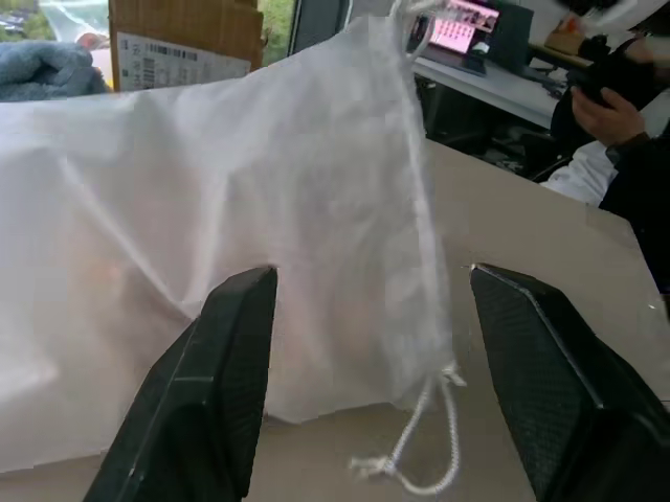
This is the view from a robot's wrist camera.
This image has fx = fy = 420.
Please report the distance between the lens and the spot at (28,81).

The spot at (28,81) sits about 29.1 cm away.

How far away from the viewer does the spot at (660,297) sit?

Around 41.1 cm.

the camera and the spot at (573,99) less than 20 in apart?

no

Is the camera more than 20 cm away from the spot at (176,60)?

yes

